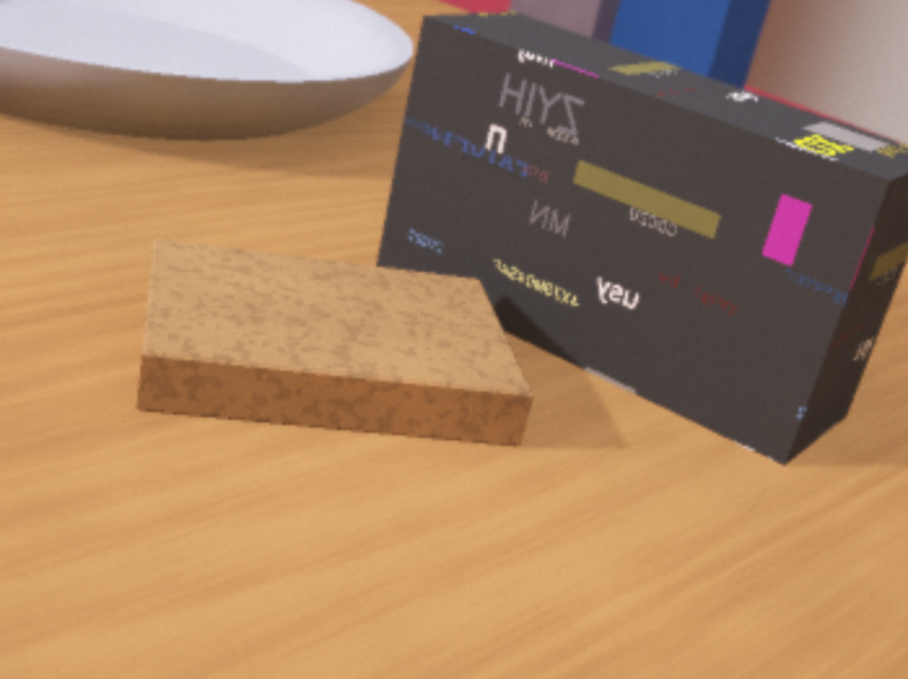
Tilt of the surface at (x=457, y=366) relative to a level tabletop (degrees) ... 0
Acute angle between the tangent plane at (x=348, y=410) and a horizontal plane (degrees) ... 90
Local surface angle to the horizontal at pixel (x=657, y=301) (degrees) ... 90
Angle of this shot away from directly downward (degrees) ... 66
